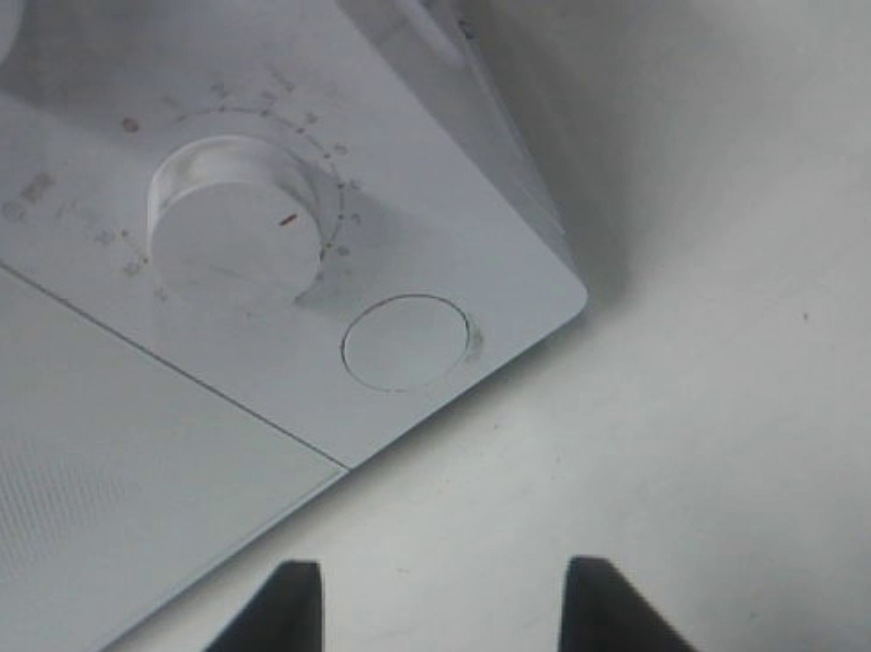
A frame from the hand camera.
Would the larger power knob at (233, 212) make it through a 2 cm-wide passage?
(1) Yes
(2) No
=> (2)
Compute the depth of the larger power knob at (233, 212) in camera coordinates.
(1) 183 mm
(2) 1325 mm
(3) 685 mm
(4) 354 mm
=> (1)
